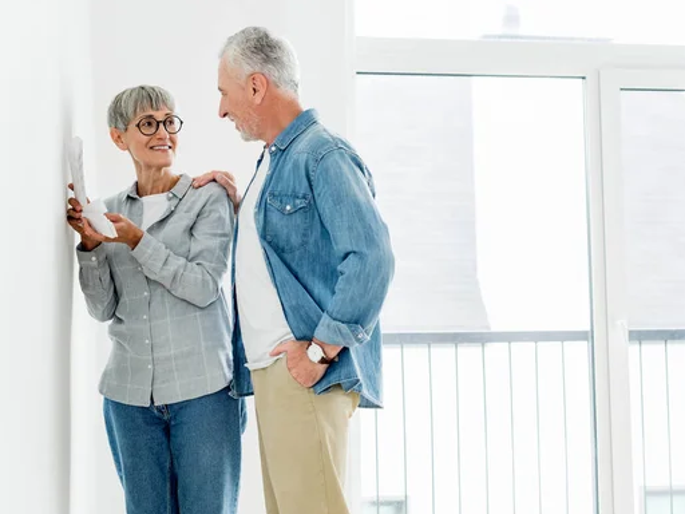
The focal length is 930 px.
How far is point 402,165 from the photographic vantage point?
3098 mm

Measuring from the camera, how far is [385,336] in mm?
3097

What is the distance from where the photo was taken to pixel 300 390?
1.89 meters

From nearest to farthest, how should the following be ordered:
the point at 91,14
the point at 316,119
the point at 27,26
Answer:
the point at 27,26 → the point at 316,119 → the point at 91,14

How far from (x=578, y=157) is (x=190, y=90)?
1347mm

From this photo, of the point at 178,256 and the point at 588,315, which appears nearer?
the point at 178,256

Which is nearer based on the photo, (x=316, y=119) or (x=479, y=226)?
(x=316, y=119)

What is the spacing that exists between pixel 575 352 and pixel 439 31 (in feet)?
3.91

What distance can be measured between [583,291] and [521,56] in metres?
0.83

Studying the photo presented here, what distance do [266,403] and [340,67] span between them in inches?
50.8

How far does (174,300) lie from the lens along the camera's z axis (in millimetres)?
2068

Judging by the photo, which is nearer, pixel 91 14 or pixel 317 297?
pixel 317 297

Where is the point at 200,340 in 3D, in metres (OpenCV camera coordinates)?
(-0.31, 0.18, 2.06)

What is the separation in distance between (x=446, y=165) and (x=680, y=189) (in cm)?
85

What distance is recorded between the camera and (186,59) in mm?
2813

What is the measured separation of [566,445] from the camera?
3.19 metres

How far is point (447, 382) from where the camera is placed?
315 cm

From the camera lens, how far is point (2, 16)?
145 centimetres

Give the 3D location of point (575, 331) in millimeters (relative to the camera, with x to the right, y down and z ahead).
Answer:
(804, 256, 3192)

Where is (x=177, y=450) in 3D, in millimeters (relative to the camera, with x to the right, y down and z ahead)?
(-360, 421, 2030)

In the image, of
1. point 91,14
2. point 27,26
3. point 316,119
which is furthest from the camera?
point 91,14

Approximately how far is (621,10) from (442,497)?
70.5 inches

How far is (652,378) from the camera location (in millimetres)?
3241
